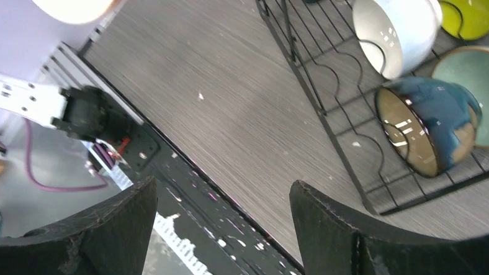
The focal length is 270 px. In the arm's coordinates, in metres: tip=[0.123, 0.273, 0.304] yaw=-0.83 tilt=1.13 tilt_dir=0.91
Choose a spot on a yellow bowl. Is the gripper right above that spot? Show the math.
Yellow bowl: at (477, 30)
Going straight down, the gripper lands at: (288, 203)
Offset right in the picture ~ 0.257 m
Offset up in the picture ~ 0.212 m
Picture right, in the arm's axes = (cos(yaw), sin(yaw)) = (cos(-0.83), sin(-0.83)) = (0.675, -0.738)
Picture up, in the arm's axes = (-sin(yaw), cos(yaw)) = (0.738, 0.675)
Move = offset right * picture right + offset up * picture up = 0.257 * (0.675, -0.738) + 0.212 * (0.738, 0.675) = (0.330, -0.047) m
New position = tip + move = (0.123, 0.273) + (0.330, -0.047) = (0.453, 0.226) m
Length of the move = sqrt(0.330**2 + (-0.047)**2) = 0.333 m
Lined up (within 0.02 m)? 0.333 >= 0.02, so no
